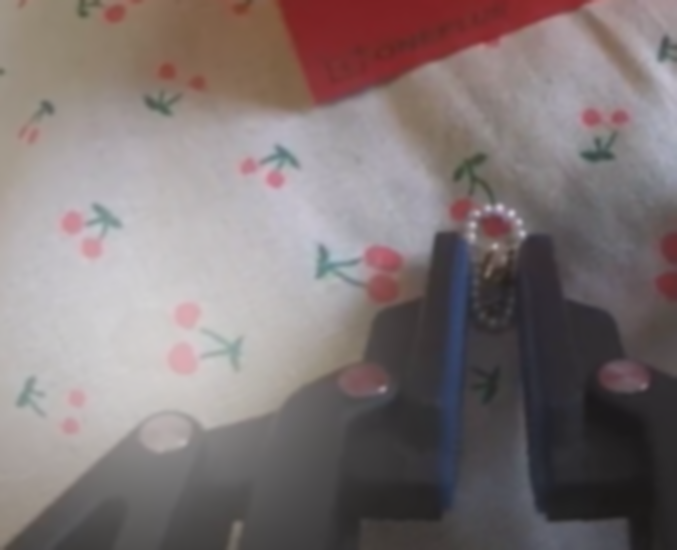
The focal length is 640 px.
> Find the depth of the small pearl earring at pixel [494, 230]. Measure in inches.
4.7 inches
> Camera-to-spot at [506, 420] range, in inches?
4.3 inches
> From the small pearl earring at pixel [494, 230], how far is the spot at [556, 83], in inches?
1.4 inches
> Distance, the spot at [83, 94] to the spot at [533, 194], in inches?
4.0 inches
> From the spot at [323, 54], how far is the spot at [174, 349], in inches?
2.5 inches
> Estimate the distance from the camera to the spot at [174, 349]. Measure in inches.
4.8 inches
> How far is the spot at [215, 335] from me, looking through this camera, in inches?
4.8 inches
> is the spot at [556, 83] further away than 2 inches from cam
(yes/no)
Yes
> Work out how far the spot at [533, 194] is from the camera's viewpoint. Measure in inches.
4.7 inches
